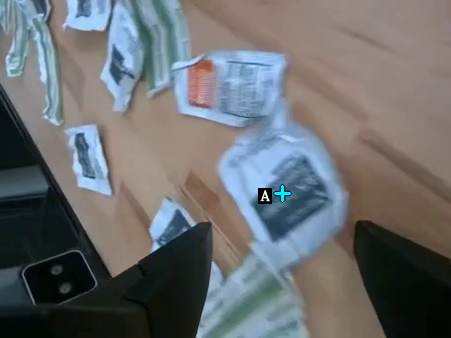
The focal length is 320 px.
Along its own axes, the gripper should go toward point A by 0.002 m left and 0.010 m up.
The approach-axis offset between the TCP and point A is 0.010 m.
